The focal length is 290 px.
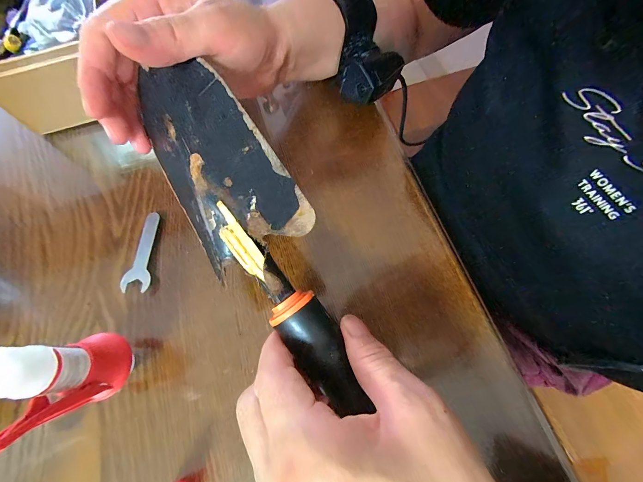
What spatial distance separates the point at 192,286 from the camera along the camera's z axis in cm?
23.6

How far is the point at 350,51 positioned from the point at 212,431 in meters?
0.320

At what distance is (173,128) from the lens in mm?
171

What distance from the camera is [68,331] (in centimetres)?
22.5

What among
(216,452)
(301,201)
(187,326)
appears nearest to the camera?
(301,201)

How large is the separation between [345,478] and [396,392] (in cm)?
4.0

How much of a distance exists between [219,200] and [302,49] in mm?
145

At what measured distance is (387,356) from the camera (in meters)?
0.144

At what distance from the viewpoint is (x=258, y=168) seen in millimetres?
159

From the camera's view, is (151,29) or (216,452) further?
(216,452)

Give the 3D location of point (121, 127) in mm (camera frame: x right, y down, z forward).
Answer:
(-123, -70, 181)

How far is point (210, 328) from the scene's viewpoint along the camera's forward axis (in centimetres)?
22.8

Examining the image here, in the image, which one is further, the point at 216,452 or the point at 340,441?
the point at 216,452

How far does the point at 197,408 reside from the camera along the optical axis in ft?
0.680

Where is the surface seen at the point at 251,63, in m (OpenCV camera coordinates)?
(-0.046, -0.115, 0.191)

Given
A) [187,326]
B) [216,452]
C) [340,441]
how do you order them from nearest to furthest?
[340,441], [216,452], [187,326]

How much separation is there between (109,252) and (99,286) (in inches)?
1.16

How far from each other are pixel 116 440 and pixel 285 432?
167mm

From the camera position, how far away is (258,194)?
6.19 inches

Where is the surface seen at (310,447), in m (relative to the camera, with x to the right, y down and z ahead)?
(-0.004, 0.074, 0.106)

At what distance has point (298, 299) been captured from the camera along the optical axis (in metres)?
0.159

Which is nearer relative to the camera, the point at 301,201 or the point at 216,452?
the point at 301,201
